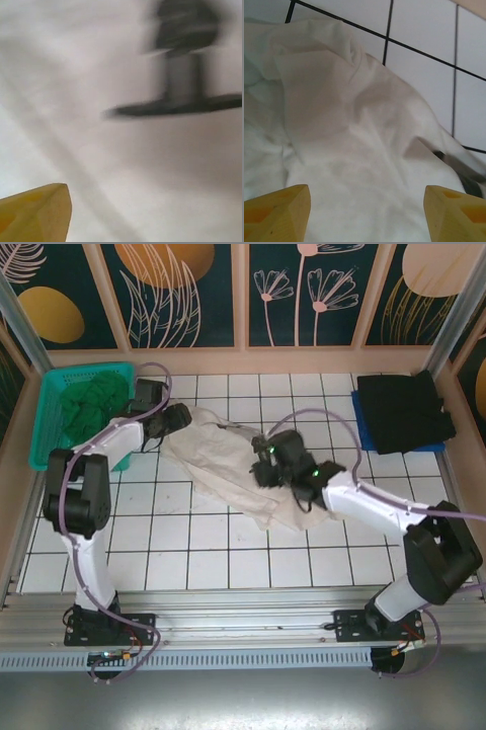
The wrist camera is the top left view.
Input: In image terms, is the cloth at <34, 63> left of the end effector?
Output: yes
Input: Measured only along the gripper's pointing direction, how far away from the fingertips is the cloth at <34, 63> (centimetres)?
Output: around 16.8 centimeters
